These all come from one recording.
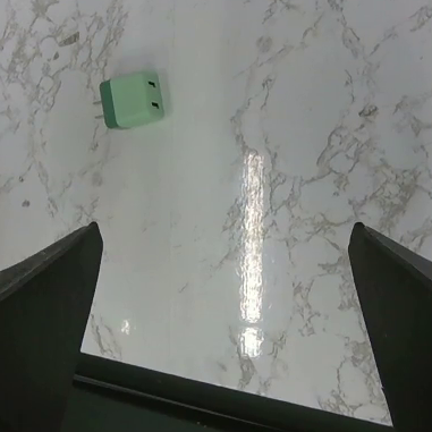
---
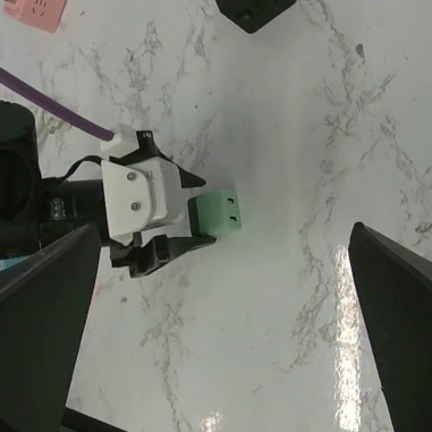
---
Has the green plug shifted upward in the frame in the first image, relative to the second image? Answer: yes
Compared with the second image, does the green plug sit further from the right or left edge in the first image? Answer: right
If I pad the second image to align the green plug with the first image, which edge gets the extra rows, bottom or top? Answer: bottom
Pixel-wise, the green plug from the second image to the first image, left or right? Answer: left
